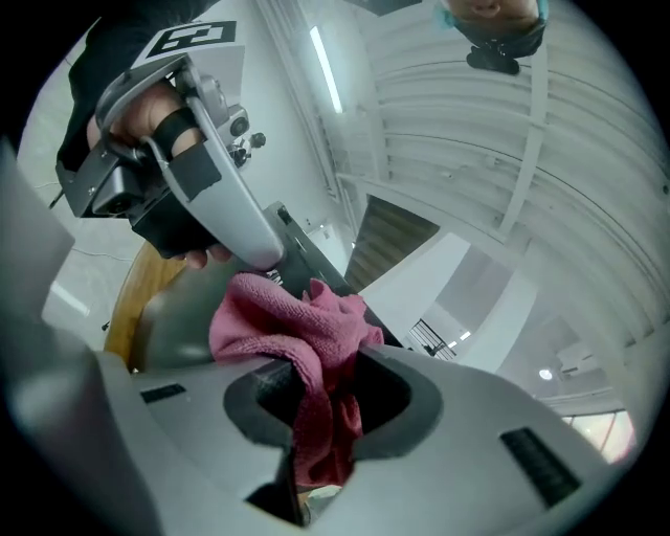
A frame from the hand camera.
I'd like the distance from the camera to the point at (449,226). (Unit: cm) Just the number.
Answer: 150.5
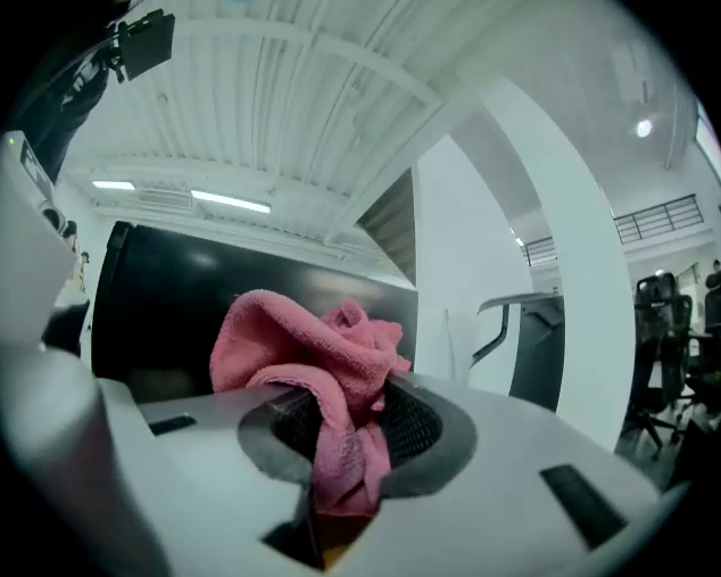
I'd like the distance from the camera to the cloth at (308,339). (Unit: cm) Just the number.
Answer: 8.5
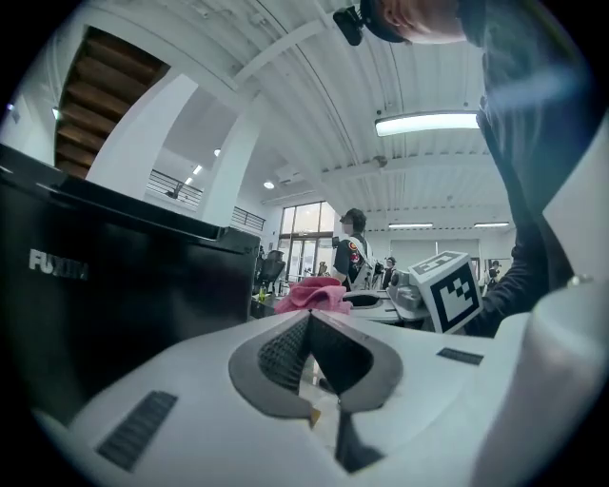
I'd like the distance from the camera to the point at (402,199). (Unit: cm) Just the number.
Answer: 292.2
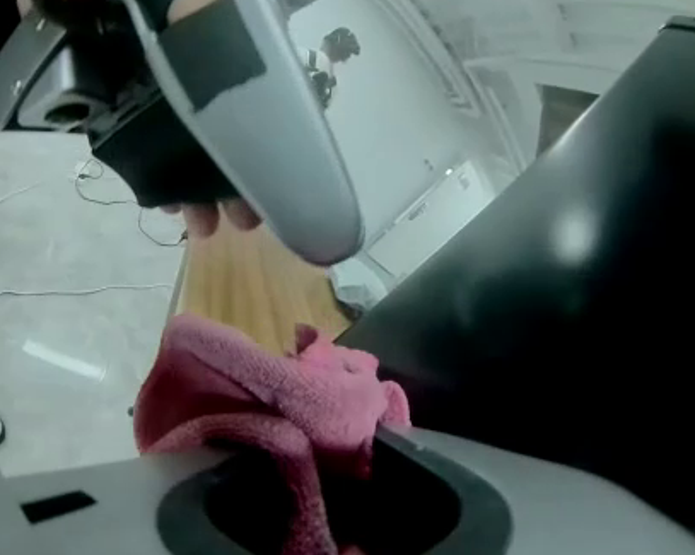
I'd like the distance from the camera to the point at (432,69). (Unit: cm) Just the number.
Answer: 258.7
